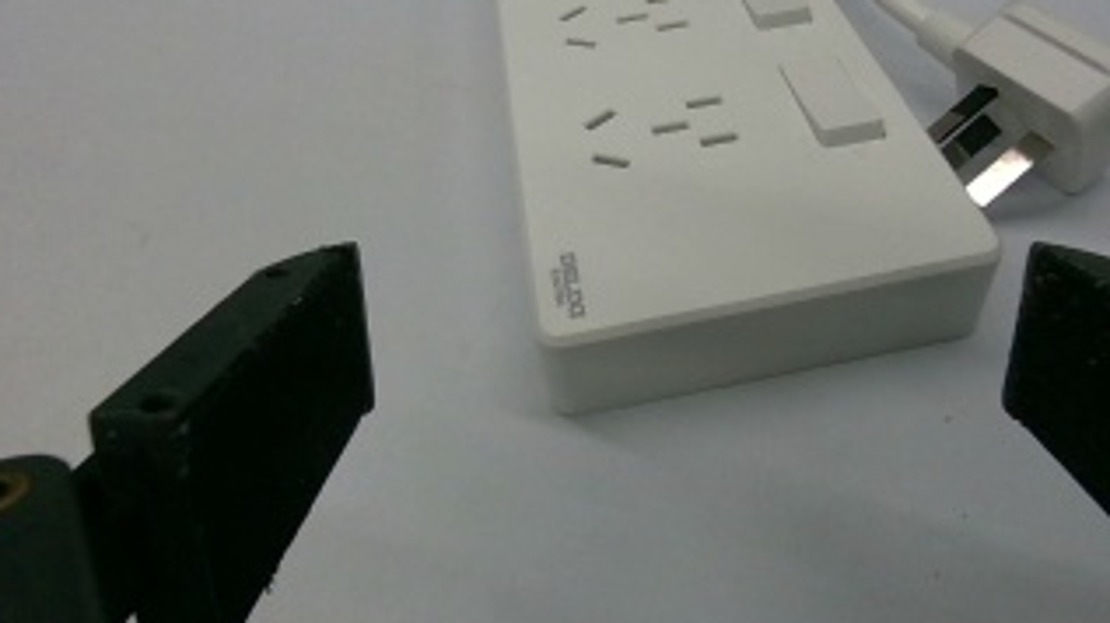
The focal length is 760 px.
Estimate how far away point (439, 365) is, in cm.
15.8
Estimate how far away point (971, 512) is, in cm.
12.9
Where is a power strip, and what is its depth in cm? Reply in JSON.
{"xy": [761, 236], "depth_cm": 14.2}
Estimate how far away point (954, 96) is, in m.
0.202
